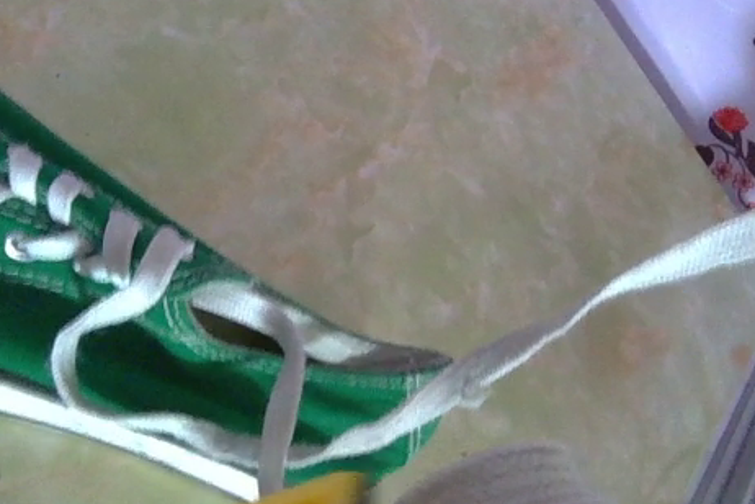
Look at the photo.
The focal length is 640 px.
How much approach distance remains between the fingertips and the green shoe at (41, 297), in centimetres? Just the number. 8.3
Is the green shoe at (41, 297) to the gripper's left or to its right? left
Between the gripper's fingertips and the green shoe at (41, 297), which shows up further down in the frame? the gripper's fingertips
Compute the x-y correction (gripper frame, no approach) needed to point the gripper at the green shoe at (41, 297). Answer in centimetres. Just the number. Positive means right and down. [-10.4, 2.5]
